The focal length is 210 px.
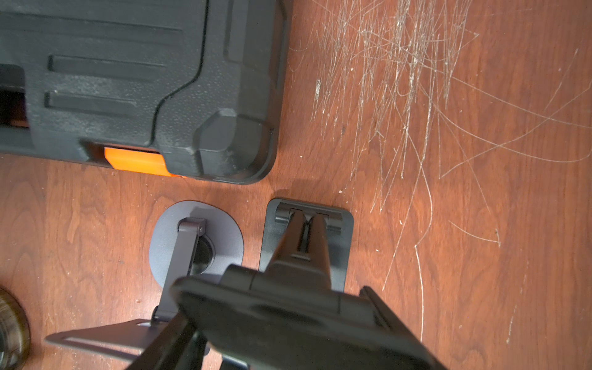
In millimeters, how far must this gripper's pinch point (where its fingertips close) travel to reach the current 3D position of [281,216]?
74

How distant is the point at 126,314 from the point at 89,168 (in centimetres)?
12.7

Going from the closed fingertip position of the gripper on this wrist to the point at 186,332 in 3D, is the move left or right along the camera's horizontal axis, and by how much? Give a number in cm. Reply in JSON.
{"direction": "left", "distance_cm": 3.1}

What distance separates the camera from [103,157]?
4.64 inches

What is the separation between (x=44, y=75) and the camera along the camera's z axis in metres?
0.105

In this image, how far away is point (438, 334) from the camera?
0.576ft

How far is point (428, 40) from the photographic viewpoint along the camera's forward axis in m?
0.171

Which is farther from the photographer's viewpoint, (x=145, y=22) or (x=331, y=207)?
(x=331, y=207)

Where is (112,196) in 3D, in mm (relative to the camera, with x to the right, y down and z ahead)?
(-154, 12, 185)

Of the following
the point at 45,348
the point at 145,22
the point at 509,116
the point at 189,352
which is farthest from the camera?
the point at 45,348

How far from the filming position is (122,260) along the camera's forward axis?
0.187 m

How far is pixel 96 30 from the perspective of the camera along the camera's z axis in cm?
10.3

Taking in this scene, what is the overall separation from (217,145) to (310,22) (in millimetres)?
140

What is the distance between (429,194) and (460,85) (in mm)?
87

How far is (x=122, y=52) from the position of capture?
4.03 inches

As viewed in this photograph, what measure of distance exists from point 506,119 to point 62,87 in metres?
0.301

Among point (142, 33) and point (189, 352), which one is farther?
point (142, 33)

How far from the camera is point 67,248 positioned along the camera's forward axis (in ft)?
0.621

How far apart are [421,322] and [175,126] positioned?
22.9 centimetres

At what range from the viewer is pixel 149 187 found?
0.183 meters

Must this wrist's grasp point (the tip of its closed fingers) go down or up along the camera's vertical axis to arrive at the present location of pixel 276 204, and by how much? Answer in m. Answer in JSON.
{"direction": "up", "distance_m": 0.033}

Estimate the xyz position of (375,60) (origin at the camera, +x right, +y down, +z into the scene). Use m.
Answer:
(0.074, -0.094, 0.173)

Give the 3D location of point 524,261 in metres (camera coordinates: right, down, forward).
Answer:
(0.197, 0.062, 0.171)

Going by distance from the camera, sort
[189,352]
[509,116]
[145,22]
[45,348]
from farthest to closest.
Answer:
[45,348], [509,116], [145,22], [189,352]

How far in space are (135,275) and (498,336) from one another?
316mm

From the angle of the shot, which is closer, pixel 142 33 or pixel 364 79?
pixel 142 33

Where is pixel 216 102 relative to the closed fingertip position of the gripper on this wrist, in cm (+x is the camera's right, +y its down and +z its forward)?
(-3.4, -8.6, 0.4)
